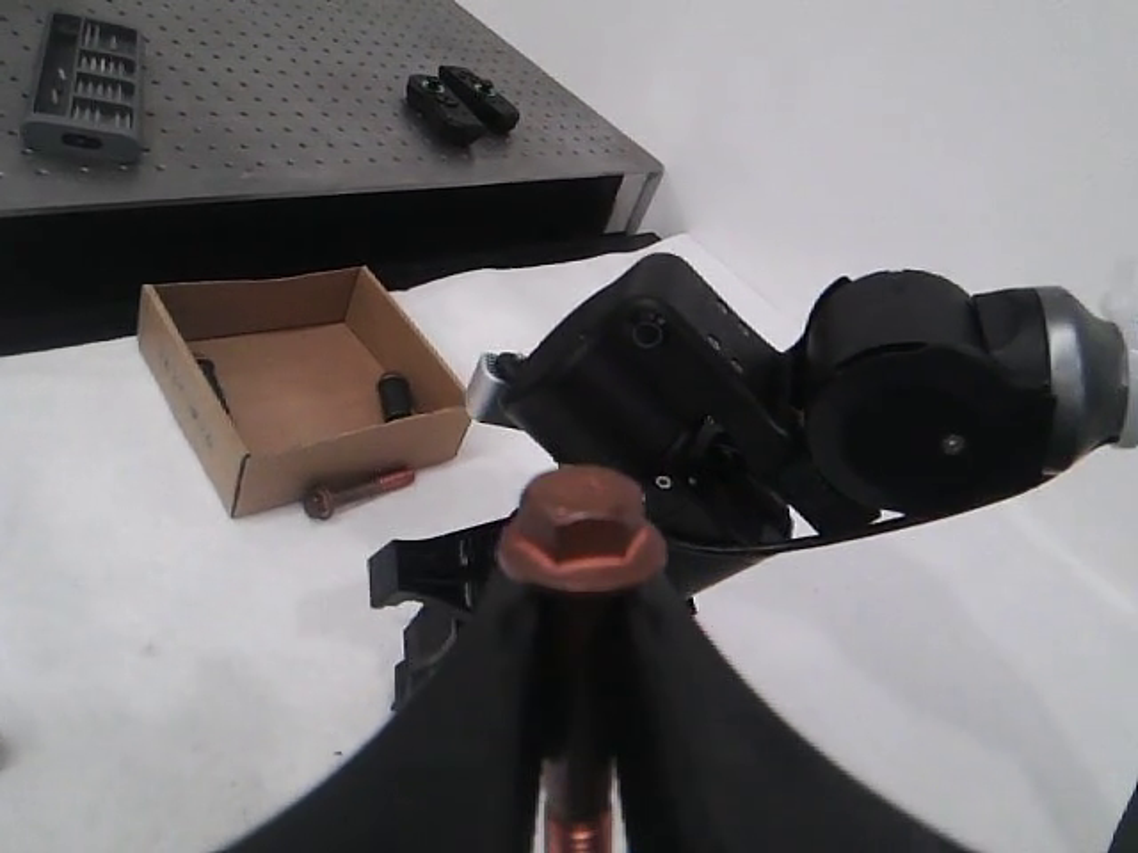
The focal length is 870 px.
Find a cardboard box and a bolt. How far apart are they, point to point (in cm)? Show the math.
Cardboard box: at (336, 459), depth ≈ 49.9 cm
Bolt: at (356, 493), depth ≈ 51.7 cm
Offset in the image plane ≈ 2.2 cm
Depth offset = 51.7 − 49.9 = 1.8 cm
Distance = √(offset in the image plane² + depth offset²) = √(2.2² + 1.8²) = 2.8 cm
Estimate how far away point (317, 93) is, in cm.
79.1
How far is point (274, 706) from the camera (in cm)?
41.3
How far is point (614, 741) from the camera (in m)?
0.106
